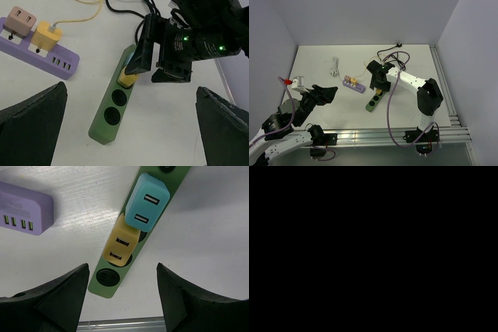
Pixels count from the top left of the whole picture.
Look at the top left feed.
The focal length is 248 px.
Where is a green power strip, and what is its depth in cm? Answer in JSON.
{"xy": [110, 111], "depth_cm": 48.9}
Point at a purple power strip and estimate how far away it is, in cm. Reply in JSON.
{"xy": [28, 53], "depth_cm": 43.7}
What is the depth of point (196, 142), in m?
0.646
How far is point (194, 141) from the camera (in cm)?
64.5
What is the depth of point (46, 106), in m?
0.119
